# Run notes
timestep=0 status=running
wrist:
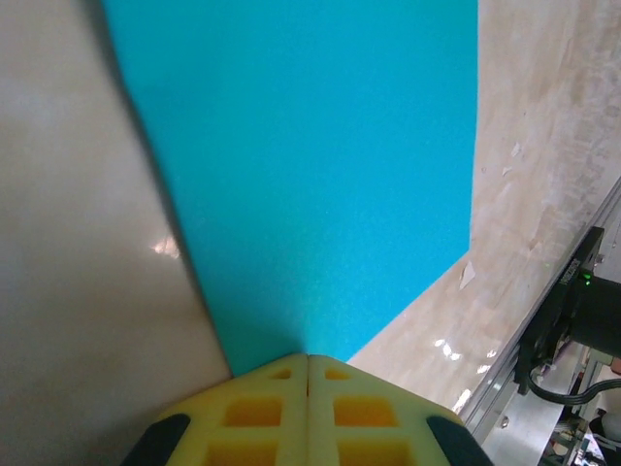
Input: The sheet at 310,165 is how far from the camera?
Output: 3.0 inches
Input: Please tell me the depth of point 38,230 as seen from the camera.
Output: 1.9 inches
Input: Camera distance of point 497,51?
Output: 4.8 inches
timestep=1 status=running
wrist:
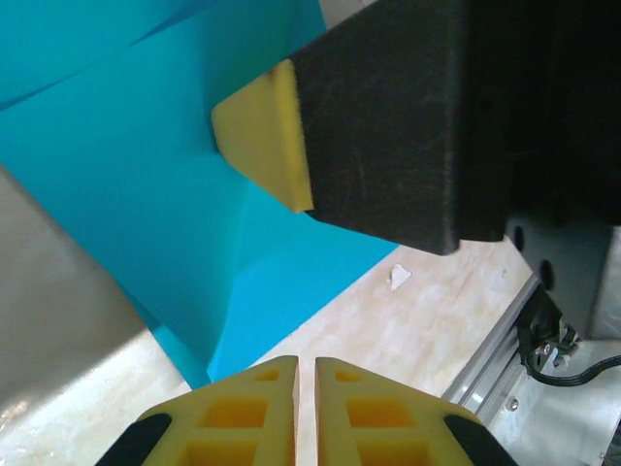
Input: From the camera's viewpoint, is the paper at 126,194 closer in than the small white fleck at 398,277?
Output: yes
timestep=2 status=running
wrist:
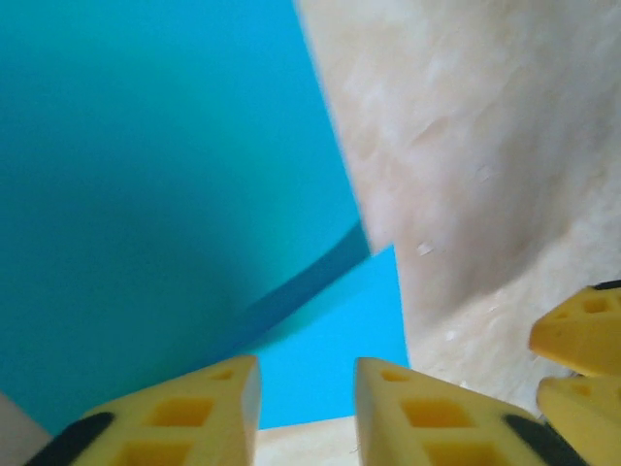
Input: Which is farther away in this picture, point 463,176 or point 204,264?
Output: point 463,176
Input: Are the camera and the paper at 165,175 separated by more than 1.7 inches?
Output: yes
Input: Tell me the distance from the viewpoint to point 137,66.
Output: 3.1 inches
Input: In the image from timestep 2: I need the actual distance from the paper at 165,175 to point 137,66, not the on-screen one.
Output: 0.9 inches
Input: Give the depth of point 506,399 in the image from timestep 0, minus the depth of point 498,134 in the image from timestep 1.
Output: 8.4 inches
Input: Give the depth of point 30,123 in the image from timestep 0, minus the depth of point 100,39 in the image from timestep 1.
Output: -1.8 inches
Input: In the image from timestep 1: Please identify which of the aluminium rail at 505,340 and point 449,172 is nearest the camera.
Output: point 449,172
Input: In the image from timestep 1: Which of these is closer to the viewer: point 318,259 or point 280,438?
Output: point 280,438
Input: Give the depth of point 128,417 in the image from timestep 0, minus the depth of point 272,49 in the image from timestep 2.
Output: -1.3 inches
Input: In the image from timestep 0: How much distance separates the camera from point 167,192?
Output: 2.3 inches
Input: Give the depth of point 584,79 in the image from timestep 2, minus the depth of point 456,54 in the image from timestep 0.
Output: 4.8 inches
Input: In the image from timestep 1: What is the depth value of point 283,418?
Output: 2.5 inches
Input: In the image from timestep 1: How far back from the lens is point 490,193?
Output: 3.3 inches
